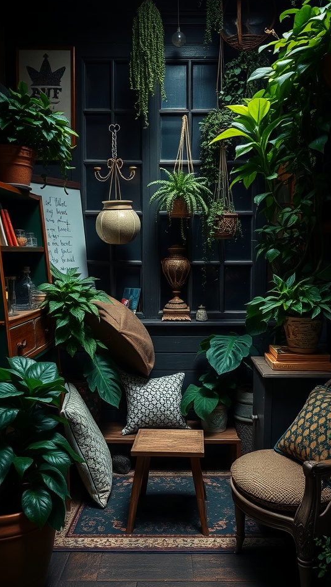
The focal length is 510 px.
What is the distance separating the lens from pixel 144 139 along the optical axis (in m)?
3.60

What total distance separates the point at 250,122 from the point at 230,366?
142cm

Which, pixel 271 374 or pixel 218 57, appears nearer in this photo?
pixel 271 374

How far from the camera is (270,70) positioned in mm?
2678

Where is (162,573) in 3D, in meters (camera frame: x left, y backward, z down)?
(0.01, -2.35, 1.30)

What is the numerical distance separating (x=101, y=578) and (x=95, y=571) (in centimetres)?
6

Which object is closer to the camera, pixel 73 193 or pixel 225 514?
pixel 225 514

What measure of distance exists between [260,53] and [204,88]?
44 centimetres

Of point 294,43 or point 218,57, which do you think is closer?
point 294,43

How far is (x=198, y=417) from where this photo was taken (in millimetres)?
3436

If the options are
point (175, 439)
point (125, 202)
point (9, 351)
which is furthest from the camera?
point (125, 202)

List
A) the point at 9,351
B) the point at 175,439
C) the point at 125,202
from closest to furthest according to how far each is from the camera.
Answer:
1. the point at 9,351
2. the point at 175,439
3. the point at 125,202

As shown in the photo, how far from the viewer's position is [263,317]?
2.84 meters

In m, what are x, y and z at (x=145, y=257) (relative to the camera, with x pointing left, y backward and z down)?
(0.15, -3.67, -0.26)

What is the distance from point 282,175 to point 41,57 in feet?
6.03

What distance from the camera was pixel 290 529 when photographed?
213 cm

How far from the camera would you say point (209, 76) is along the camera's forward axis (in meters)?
3.59

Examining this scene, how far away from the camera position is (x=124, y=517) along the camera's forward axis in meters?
2.84

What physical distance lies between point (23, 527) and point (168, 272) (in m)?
1.95

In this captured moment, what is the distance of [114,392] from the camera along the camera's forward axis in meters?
3.05

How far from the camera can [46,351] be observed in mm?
2928

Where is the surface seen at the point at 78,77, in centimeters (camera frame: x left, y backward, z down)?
(60, -354, -150)

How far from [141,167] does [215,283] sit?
994 mm
